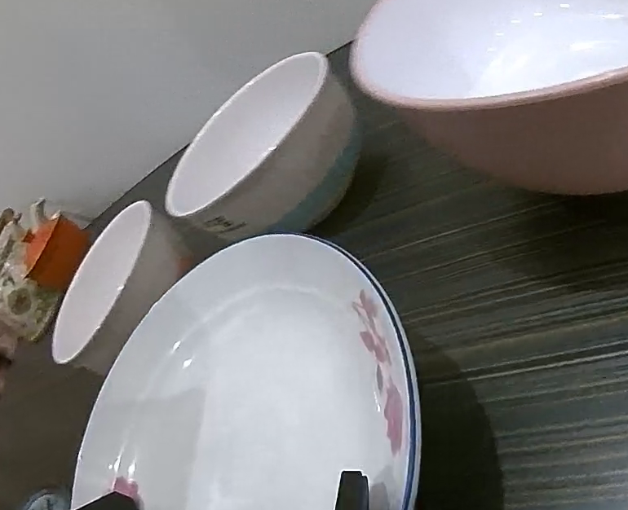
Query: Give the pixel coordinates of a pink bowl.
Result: (581, 51)
